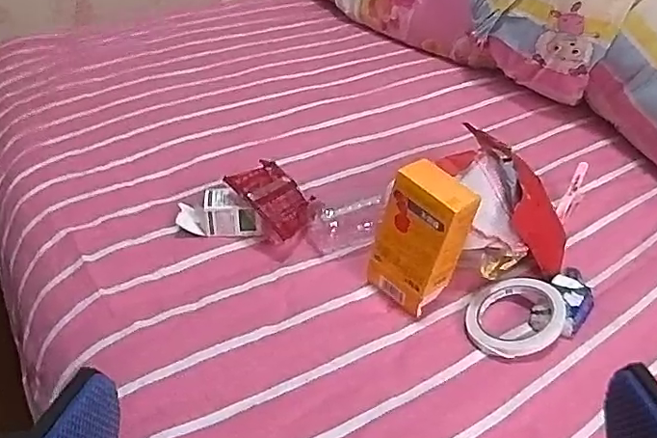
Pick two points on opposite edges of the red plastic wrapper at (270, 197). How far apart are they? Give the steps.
True span ≈ 9.4 cm
Opposite edges: (251, 169), (296, 235)
Span in the image = √((296 - 251)² + (235 - 169)²) = 80 px
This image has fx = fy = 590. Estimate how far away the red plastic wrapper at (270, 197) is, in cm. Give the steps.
Distance = focal length × true span / span in the image = 590 × 9.4 / 80 = 69.3 cm
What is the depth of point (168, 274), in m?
0.624
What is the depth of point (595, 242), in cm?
71.7
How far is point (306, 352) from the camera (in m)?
0.553
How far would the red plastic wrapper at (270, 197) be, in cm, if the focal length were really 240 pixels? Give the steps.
Distance = focal length × true span / span in the image = 240 × 9.4 / 80 = 28.2 cm
